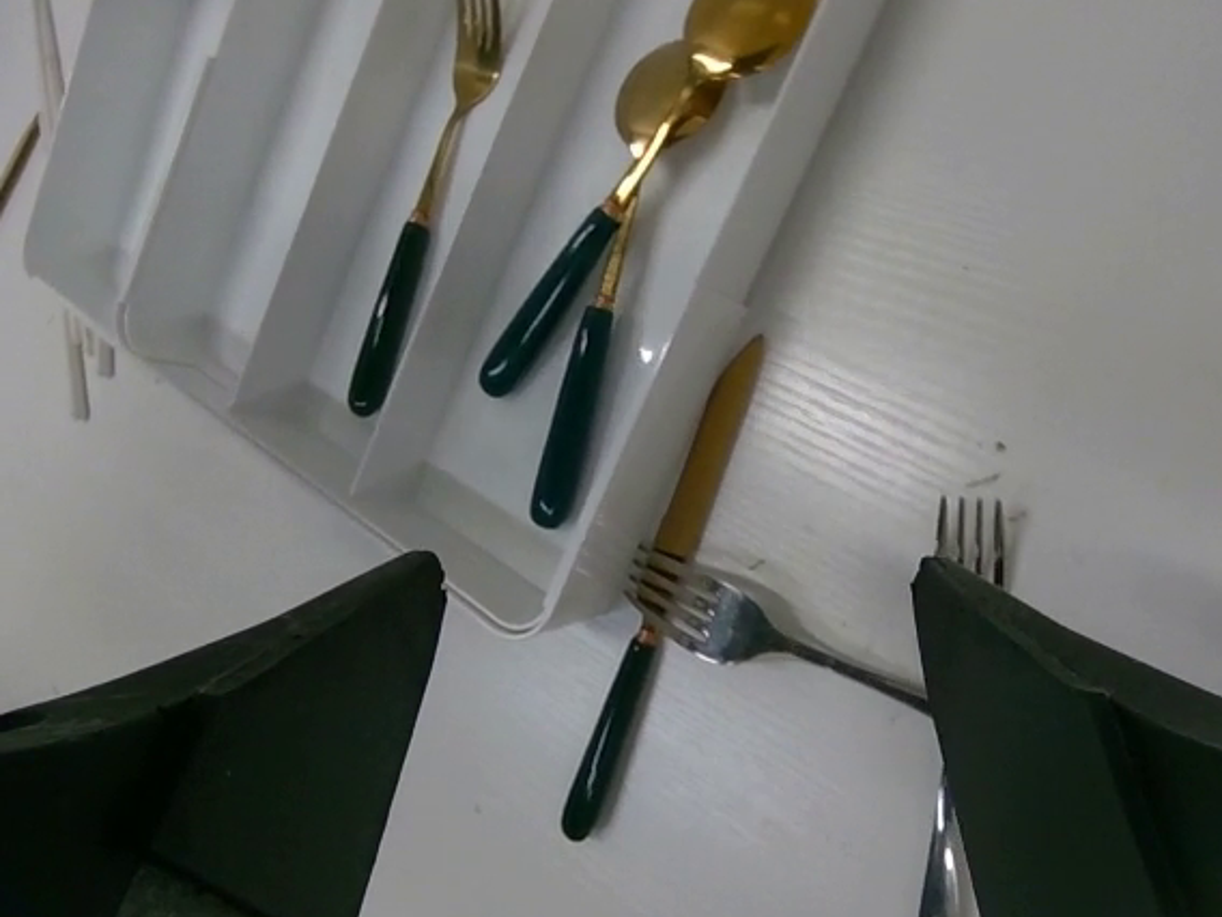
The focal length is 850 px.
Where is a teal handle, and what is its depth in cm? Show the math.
Position in the image: (575, 407)
Endpoints: (546, 528), (601, 308)
Apparent size = √((601 − 546)² + (528 − 308)²) = 227 px
Physical size ≈ 8.2 cm
Depth = focal length × physical size / apparent size = 850 × 8.2 / 227 = 30.7 cm
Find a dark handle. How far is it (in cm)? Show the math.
Position in the image: (551, 298)
Endpoints: (486, 393), (608, 213)
Apparent size = √((608 − 486)² + (393 − 213)²) = 217 px
Physical size ≈ 8.3 cm
Depth = focal length × physical size / apparent size = 850 × 8.3 / 217 = 32.5 cm
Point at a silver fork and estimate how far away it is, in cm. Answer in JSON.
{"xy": [939, 907], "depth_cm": 25.9}
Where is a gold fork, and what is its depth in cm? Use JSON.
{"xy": [476, 57], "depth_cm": 34.0}
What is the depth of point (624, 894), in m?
0.31
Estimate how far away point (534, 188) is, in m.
0.33
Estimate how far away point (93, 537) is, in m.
0.46
